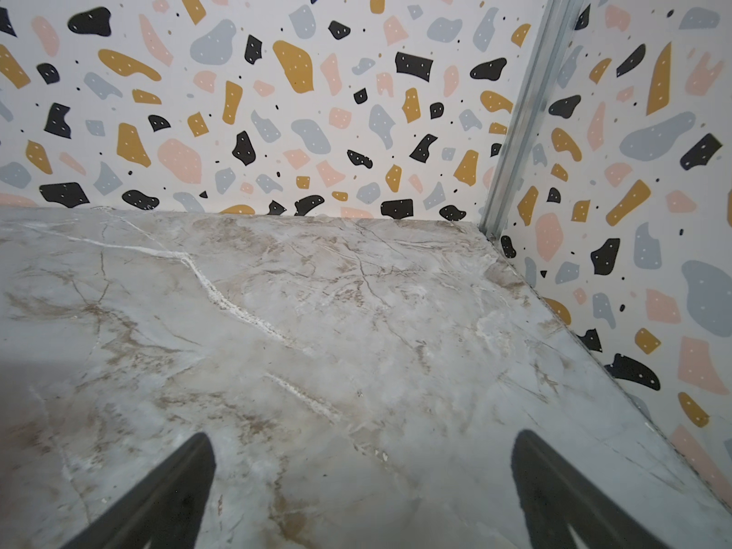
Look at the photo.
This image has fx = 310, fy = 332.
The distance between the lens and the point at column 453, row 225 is 500 mm.
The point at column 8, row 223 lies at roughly 374 mm from the camera.
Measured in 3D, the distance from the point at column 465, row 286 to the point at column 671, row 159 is 220 mm.
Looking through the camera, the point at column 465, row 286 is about 365 mm away.
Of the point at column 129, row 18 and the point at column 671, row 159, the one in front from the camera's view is the point at column 671, row 159.
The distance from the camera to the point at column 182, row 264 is 343 mm.
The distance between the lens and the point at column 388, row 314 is 312 mm.
